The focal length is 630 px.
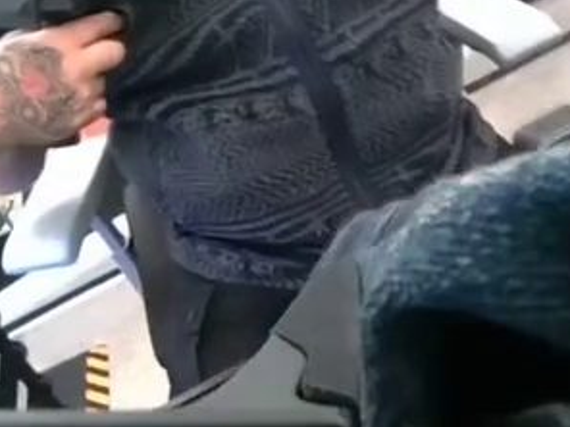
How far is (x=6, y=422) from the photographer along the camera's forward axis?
0.120 ft

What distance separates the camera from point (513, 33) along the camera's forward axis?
0.585 meters

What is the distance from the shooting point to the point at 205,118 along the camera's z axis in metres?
0.434

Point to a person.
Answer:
[251, 43]

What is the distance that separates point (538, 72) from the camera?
6.555 feet

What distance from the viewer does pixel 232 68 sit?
42.4 centimetres

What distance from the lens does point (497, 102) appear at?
1930mm

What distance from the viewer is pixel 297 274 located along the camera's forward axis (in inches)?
17.88

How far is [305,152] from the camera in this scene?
440 mm
